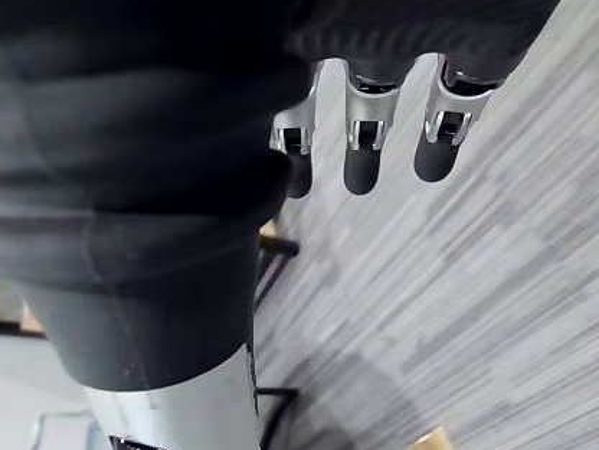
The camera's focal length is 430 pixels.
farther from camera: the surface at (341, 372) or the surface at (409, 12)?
surface at (341, 372)
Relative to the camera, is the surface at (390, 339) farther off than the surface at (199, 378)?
yes
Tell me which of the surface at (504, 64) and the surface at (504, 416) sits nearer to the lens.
surface at (504, 64)
